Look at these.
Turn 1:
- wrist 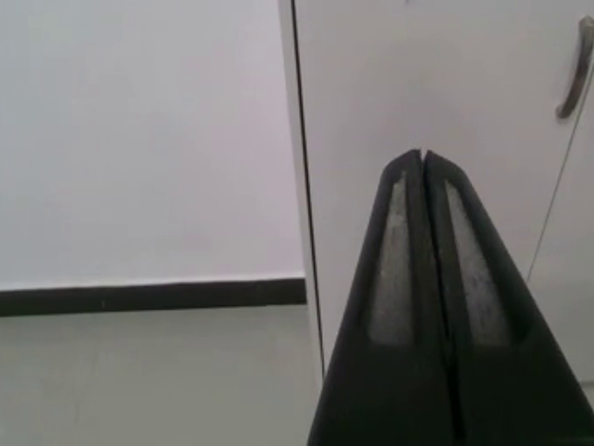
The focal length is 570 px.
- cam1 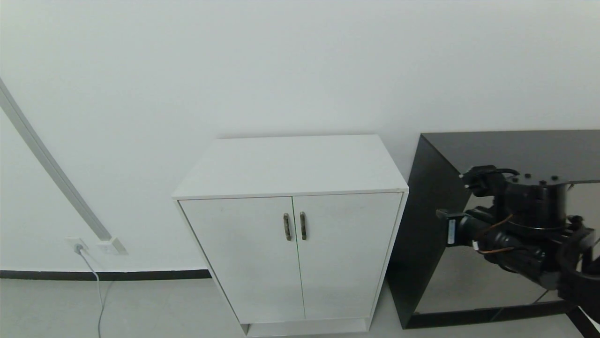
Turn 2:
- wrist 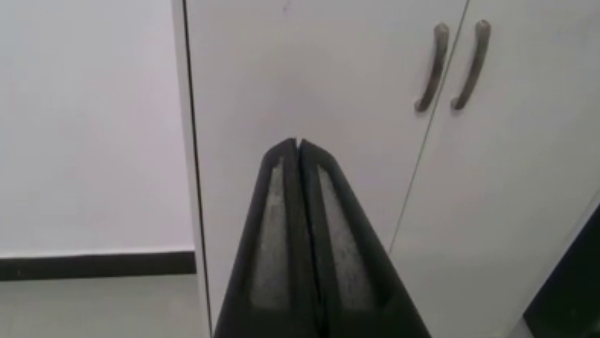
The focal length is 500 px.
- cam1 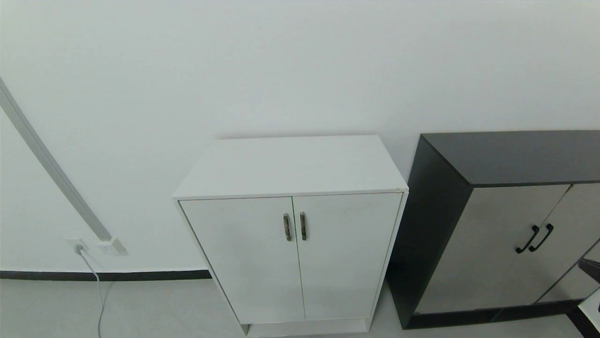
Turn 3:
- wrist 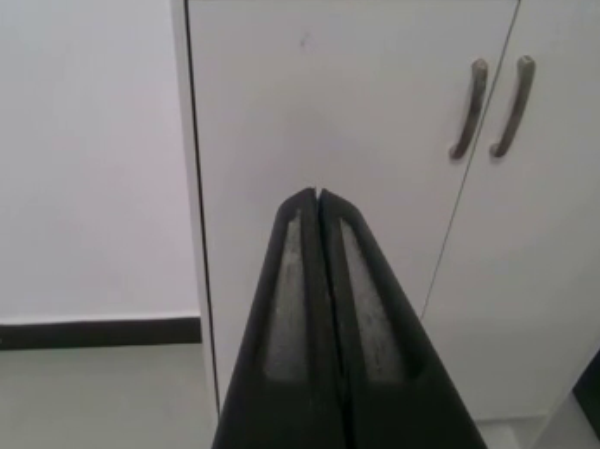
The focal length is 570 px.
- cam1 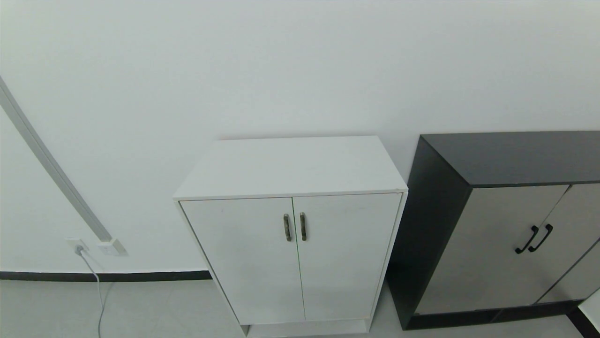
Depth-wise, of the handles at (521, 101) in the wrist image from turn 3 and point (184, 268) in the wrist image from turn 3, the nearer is the handles at (521, 101) in the wrist image from turn 3.
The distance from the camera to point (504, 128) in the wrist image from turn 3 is 18 in.
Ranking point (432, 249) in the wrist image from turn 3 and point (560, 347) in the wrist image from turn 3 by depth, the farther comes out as point (560, 347) in the wrist image from turn 3.
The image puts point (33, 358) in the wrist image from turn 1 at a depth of 39 in.
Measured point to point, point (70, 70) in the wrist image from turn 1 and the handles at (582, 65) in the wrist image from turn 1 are 23 in apart.
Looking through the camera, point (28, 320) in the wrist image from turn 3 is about 36 in away.
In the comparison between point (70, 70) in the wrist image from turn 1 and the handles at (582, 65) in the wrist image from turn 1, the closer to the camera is the handles at (582, 65) in the wrist image from turn 1.
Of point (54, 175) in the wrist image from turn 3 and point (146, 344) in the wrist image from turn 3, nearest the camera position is point (54, 175) in the wrist image from turn 3.
